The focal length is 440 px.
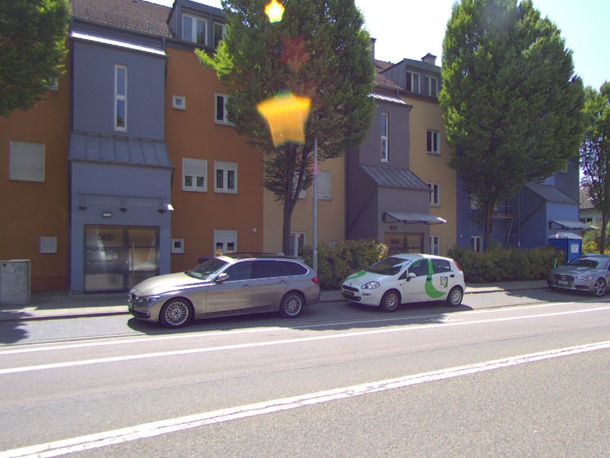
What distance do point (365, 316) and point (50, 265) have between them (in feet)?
37.1

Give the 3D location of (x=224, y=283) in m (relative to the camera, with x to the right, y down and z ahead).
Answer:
(-1.79, 1.17, 9.93)

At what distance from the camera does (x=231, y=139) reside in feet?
60.9

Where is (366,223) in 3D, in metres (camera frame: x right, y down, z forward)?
(2.70, -0.23, 19.15)

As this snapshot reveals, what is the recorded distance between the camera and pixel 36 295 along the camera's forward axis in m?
12.7

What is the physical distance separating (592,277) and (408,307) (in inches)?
341

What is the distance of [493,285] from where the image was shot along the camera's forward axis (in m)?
16.7

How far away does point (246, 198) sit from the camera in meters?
18.8

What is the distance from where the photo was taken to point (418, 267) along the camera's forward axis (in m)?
12.6

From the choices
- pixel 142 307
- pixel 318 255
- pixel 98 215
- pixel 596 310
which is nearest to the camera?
pixel 142 307

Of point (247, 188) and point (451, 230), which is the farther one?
point (451, 230)

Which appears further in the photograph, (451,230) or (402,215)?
(451,230)

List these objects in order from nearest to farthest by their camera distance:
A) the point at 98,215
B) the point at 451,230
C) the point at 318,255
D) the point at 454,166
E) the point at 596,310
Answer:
the point at 596,310 < the point at 98,215 < the point at 318,255 < the point at 454,166 < the point at 451,230

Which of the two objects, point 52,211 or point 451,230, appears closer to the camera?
point 52,211

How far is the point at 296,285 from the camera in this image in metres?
11.0

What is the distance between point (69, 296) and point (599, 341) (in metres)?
12.6

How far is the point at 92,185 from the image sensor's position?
13894 millimetres

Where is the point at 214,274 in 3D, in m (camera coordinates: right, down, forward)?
(-1.97, 0.96, 9.83)

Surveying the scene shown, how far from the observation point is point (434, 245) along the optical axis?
23.5 meters

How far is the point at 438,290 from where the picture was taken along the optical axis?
12.9 metres

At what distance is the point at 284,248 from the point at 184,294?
743cm

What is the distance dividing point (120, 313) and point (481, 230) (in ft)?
57.9

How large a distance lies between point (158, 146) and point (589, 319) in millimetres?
13689
